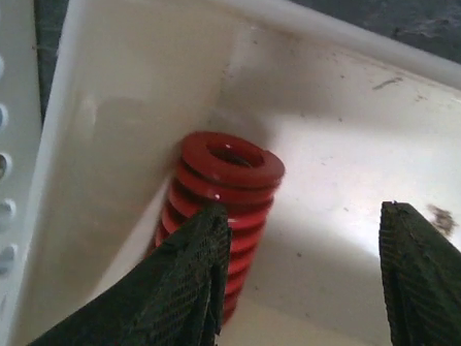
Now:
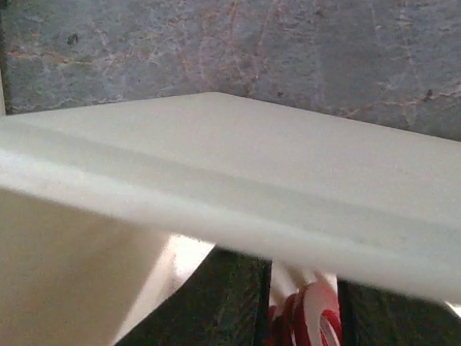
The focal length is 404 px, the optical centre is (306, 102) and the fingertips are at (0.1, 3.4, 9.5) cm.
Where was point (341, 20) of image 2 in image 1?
out of view
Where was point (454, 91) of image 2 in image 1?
[416, 29]
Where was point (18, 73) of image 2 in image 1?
out of view
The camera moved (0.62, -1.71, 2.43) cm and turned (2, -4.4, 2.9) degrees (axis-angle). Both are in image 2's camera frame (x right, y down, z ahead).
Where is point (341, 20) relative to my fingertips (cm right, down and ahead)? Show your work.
Same point in image 1: out of view, so can't triangulate
Depth ≈ 9.7 cm
Right of the camera = (x - centre x) * depth / focal length = (341 - 306) * 9.7 / 404 = 0.8 cm
Down from the camera = (y - centre y) * depth / focal length = (20 - 102) * 9.7 / 404 = -2.0 cm
From the fingertips = (right, down, depth) - fingertips = (0.8, -2.0, 9.7) - (0.1, 3.4, 9.5) = (0.7, -5.4, 0.2) cm
Between the fingers? no
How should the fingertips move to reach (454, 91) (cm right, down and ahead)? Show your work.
Same point in image 1: (416, 29)
Lens distortion: small
Corrected for the turn = (416, 29) rotated by (-2, 4.4, -2.9) degrees = (446, 36)
Disparity in y = 36 - 91 = -55 px
Pixels from centre = 36 - 102 = -66 px
Depth = (focal length * move down - pixels from centre * move ahead) / disparity = (404 * (-1.71) - (-66) * 2.43) / (-55) = (-690.84 - (-160.38)) / (-55) = -530.46 / (-55) = 9.6 cm
Right of the camera = (x - centre x) * depth / focal length = (454 - 306) * 9.6 / 404 = 3.5 cm
Down from the camera = (y - centre y) * depth / focal length = (91 - 102) * 9.6 / 404 = -0.3 cm
From the fingertips = (right, down, depth) - fingertips = (3.5, -0.3, 9.6) - (0.1, 3.4, 9.5) = (3.4, -3.7, 0.1) cm
Between the fingers? no
